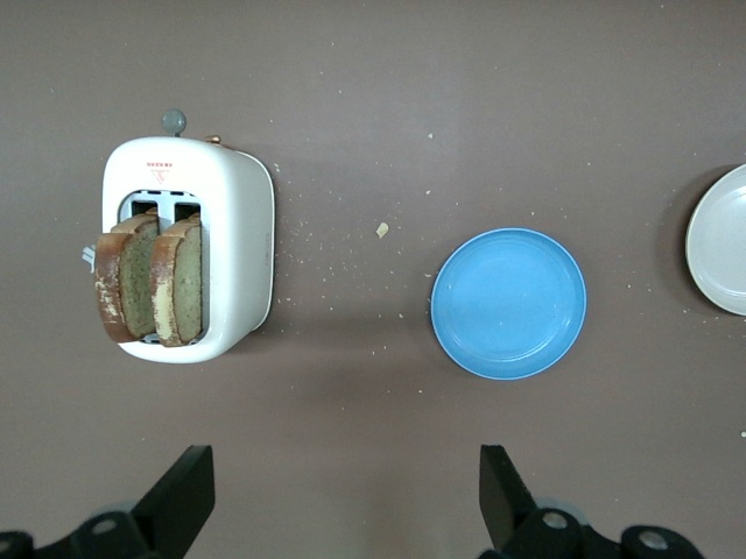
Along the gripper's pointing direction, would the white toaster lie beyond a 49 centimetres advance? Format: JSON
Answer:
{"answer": false}
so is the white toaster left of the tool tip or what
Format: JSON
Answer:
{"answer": true}
